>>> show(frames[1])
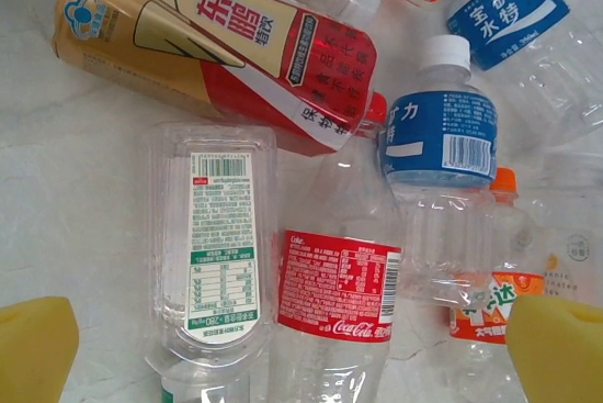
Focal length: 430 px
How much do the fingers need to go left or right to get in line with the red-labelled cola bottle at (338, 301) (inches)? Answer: right: 0.9
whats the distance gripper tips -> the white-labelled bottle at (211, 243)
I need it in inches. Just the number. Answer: 3.4
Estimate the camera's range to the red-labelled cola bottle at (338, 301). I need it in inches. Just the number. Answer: 7.7
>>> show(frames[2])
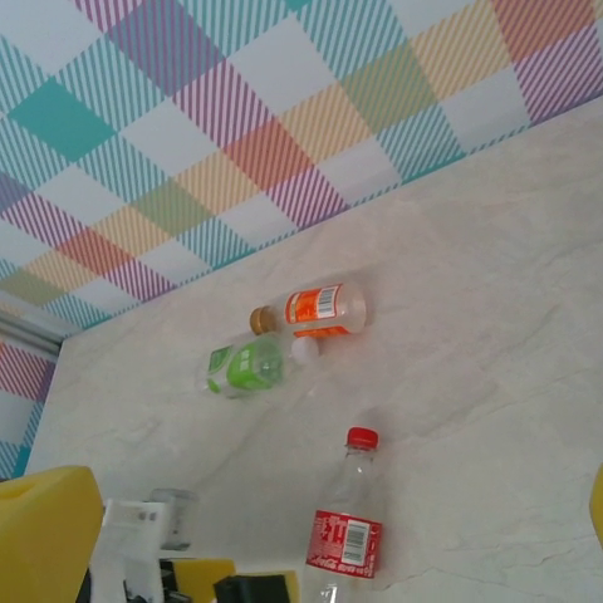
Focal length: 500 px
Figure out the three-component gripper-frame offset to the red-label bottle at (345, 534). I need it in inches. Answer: right: 0.2 / down: 11.4 / forward: 8.7
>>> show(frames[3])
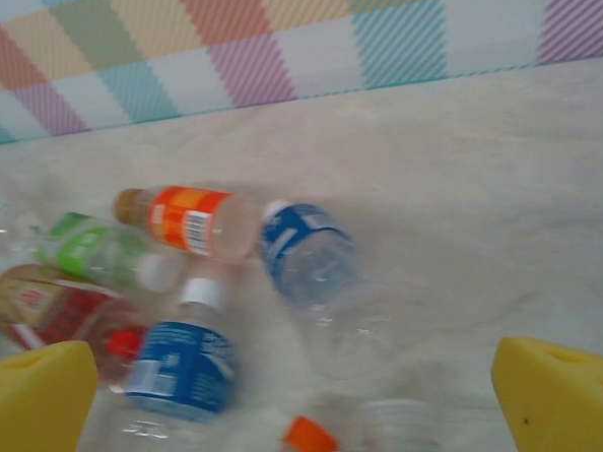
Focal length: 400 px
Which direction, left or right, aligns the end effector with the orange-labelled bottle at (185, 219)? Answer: left
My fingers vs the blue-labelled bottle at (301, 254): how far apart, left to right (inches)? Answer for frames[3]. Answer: right: 0.3
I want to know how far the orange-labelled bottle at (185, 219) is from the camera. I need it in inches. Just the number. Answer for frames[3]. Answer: 12.8
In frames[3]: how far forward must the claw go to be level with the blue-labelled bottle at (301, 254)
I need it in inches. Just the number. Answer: 6.3
